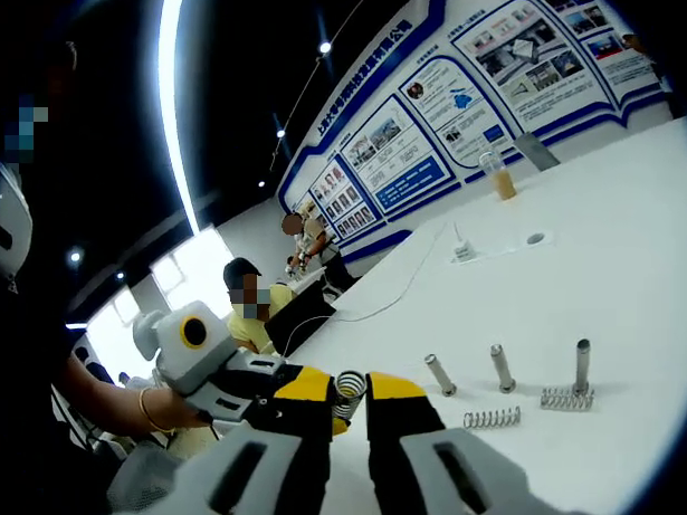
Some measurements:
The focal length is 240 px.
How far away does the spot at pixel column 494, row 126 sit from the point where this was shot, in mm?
1463mm
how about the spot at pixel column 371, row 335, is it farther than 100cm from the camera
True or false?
false
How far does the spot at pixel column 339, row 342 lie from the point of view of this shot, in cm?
51.7cm
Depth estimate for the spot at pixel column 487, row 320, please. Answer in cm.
26.8cm
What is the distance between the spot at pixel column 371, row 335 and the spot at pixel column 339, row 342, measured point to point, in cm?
10.1cm
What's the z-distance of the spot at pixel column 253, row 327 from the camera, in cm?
95.7cm
